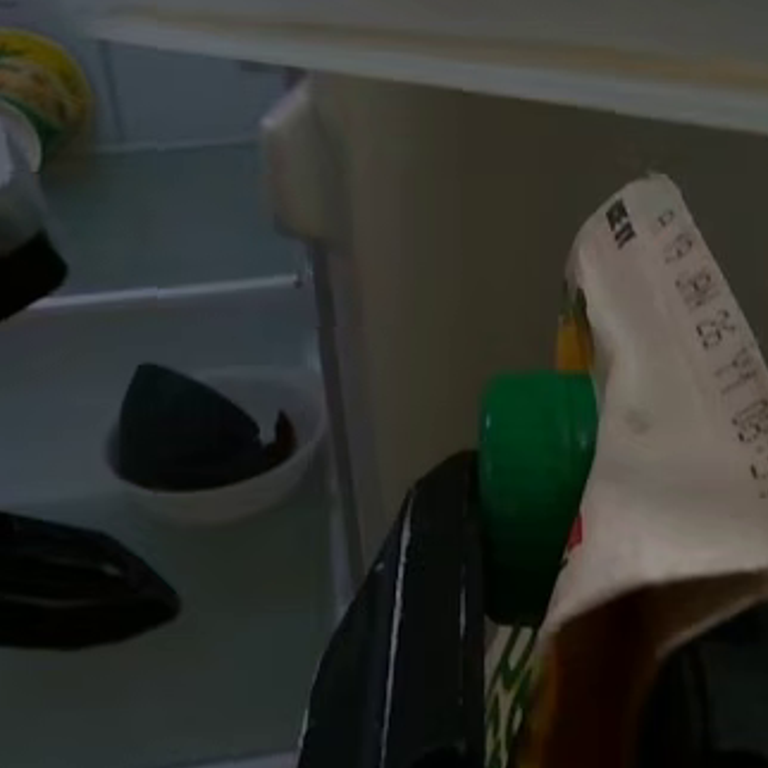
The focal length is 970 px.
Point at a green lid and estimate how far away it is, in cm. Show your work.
Pixel: (540, 413)
Edge pixels: (526, 624), (541, 372)
Size in the image = sqrt((541 - 526)^2 + (624 - 372)^2) = 252 px
Physical size: about 2.4 cm
Depth = focal length * physical size / size in the image = 970 * 2.4 / 252 = 9.2 cm
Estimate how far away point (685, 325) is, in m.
0.082
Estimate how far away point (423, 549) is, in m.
0.079
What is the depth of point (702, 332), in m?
0.080
